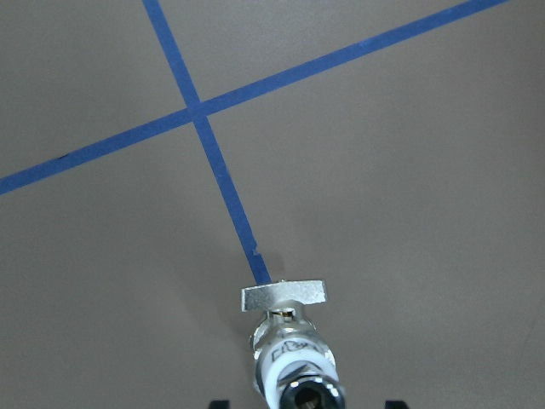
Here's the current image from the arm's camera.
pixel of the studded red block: can't see any studded red block
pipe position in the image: (312,394)
